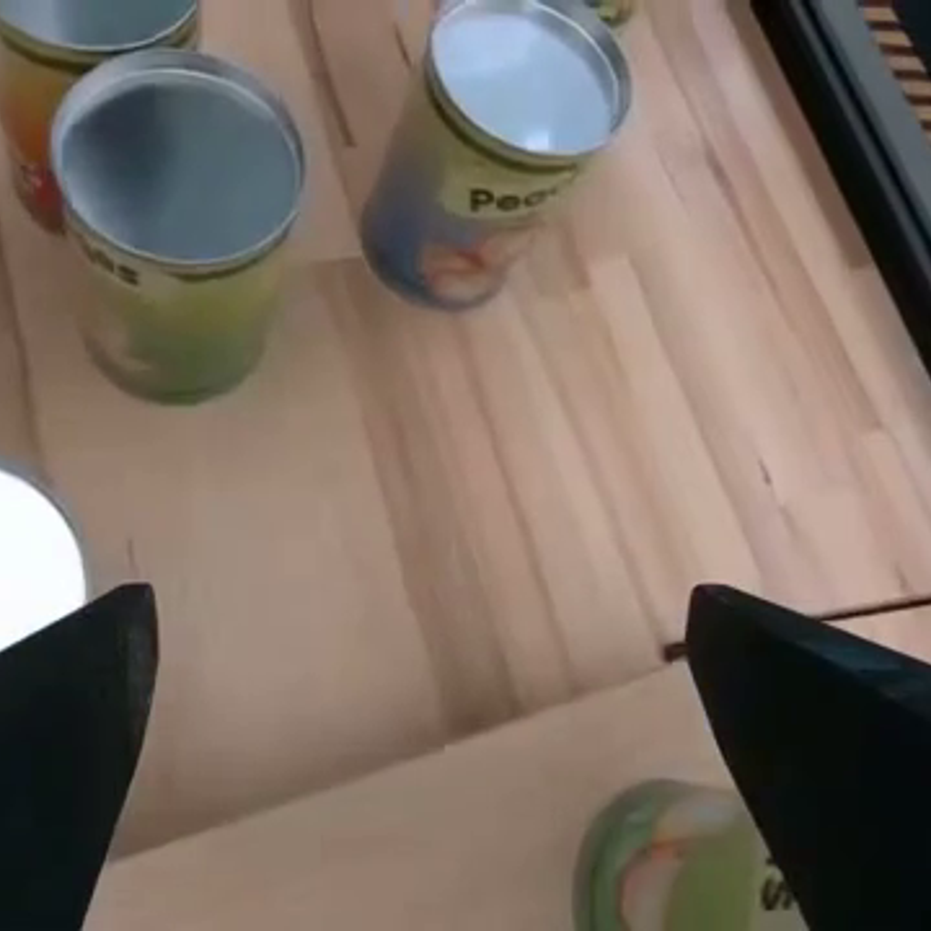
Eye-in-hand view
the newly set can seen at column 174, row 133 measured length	10.9 cm
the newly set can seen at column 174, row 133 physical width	6.1 cm
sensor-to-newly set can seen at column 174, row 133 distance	22.9 cm
